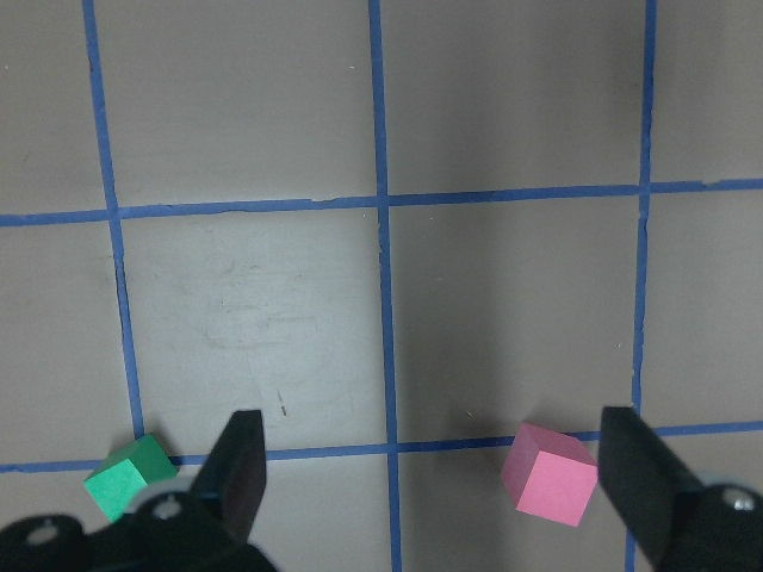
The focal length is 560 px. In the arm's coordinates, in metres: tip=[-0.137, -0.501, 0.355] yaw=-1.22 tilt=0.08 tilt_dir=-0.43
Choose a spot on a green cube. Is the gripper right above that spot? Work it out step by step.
Green cube: at (138, 464)
Spot straight below the gripper: (389, 269)
Gap right in the image ≈ -0.230 m
Gap up in the image ≈ -0.169 m
Image right, in the arm's axes = (cos(yaw), sin(yaw)) = (cos(-1.22), sin(-1.22)) = (0.344, -0.939)
Image up, in the arm's axes = (-sin(yaw), cos(yaw)) = (0.939, 0.344)
Move = gap right · image right + gap up · image up = -0.230 · (0.344, -0.939) + (-0.169) · (0.939, 0.344) = (-0.238, 0.158) m
New position = tip + move = (-0.137, -0.501) + (-0.238, 0.158) = (-0.375, -0.343) m
Length of the move = √((-0.238)² + 0.158²) = 0.286 m
Lined up (within 0.02 m)? 0.286 ≥ 0.02, so no
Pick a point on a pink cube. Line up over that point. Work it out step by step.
Pink cube: at (550, 470)
Spot straight below the gripper: (389, 269)
Gap right in the image ≈ 0.138 m
Gap up in the image ≈ -0.176 m
Image right, in the arm's axes = (cos(yaw), sin(yaw)) = (cos(-1.22), sin(-1.22)) = (0.344, -0.939)
Image up, in the arm's axes = (-sin(yaw), cos(yaw)) = (0.939, 0.344)
Move = gap right · image right + gap up · image up = 0.138 · (0.344, -0.939) + (-0.176) · (0.939, 0.344) = (-0.118, -0.190) m
New position = tip + move = (-0.137, -0.501) + (-0.118, -0.190) = (-0.255, -0.691) m
Length of the move = √((-0.118)² + (-0.190)²) = 0.224 m
Lined up before the move (within 0.02 m)? 0.224 ≥ 0.02, so no
